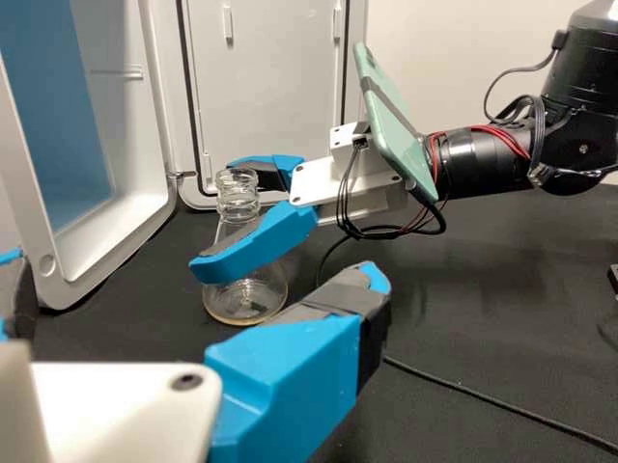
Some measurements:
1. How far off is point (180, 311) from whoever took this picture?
16.2 inches
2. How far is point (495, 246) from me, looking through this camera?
20.7 inches
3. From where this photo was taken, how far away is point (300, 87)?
23.2 inches
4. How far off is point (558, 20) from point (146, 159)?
24.5 inches
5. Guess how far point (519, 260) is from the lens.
19.5 inches
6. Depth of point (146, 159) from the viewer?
22.6 inches
